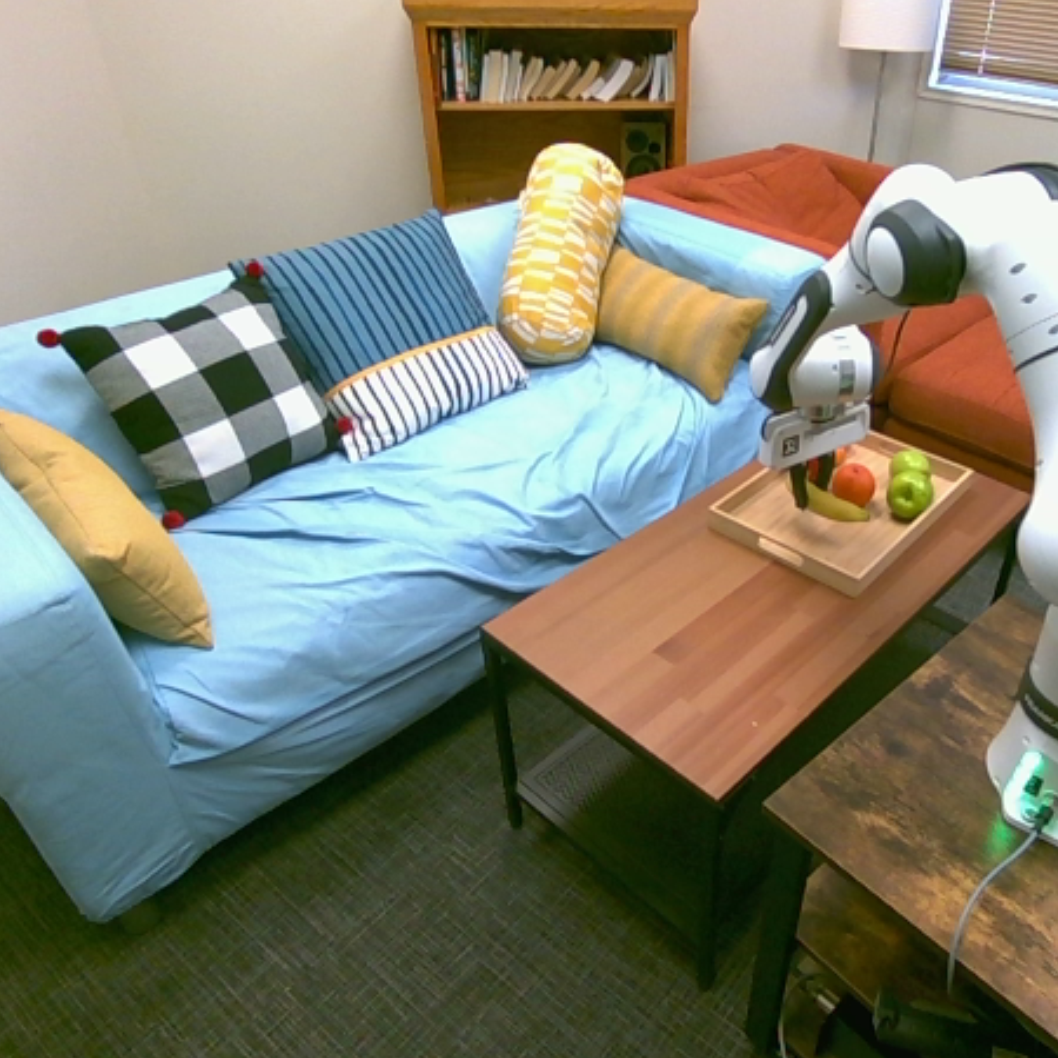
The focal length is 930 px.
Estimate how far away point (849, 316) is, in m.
1.105
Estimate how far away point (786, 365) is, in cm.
120.8
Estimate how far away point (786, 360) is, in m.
1.203
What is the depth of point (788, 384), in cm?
123.4
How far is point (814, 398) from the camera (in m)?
1.264
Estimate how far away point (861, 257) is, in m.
1.059
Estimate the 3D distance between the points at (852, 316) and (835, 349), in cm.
15.4
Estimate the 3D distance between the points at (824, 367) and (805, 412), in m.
0.151
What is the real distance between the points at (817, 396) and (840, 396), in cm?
3.6
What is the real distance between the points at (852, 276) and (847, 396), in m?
0.230
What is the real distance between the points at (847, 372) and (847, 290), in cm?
18.4
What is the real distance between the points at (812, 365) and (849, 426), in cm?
24.1
